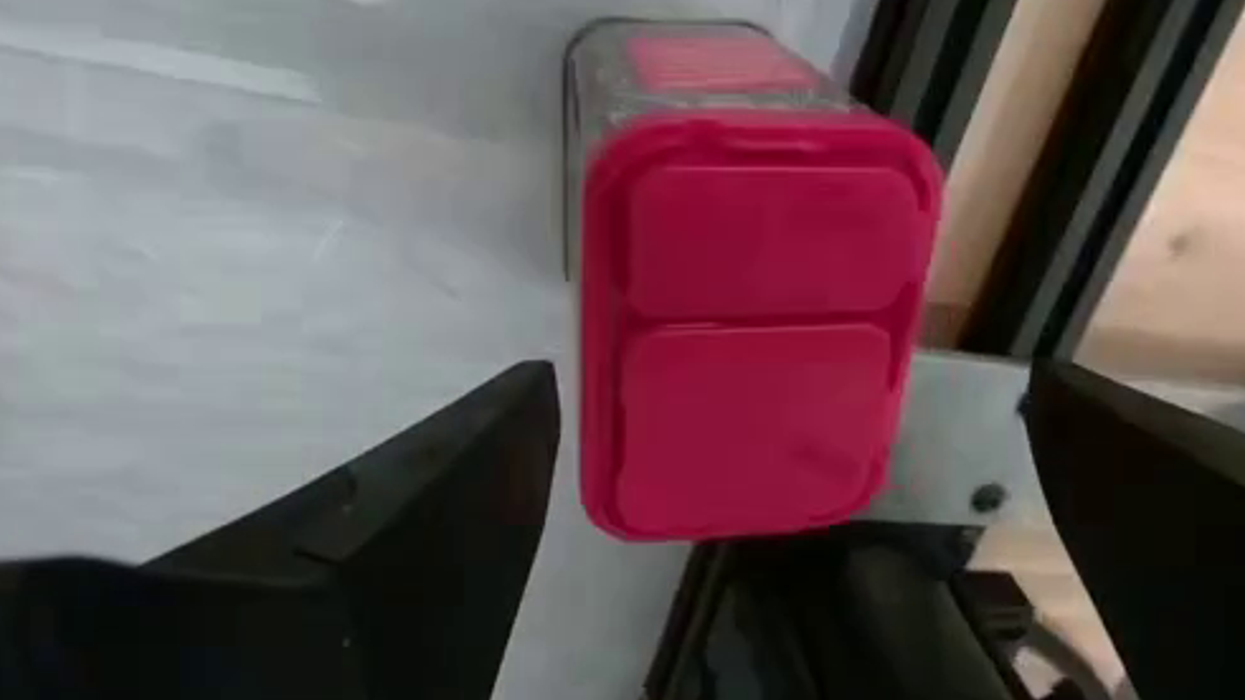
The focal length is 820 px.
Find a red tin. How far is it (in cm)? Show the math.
Pixel: (746, 277)
Opposite edges: (579, 281), (924, 281)
Span in pixels = 924 − 579 = 345 px
Actual span ≈ 4.7 cm
Distance = focal length × actual span ÷ span in pixels = 820 × 4.7 ÷ 345 = 11.2 cm
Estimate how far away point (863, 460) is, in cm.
12.7
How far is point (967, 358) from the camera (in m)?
0.204
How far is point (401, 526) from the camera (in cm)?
6.5
